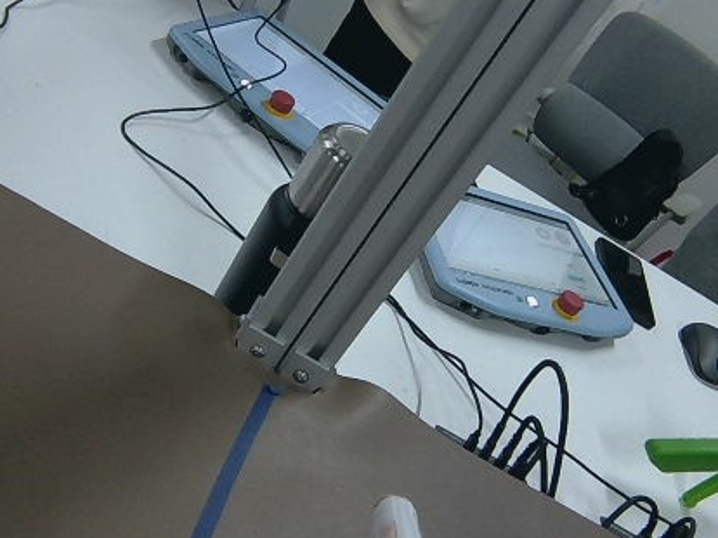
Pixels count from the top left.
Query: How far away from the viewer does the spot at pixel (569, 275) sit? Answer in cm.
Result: 100.6 centimetres
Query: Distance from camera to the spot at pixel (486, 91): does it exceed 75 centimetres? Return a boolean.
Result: false
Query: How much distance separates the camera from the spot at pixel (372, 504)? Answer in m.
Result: 0.497 metres
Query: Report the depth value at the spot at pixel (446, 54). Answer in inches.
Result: 15.9 inches
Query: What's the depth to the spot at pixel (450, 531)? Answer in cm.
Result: 51.3 centimetres
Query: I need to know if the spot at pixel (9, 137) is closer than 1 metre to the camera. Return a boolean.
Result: true
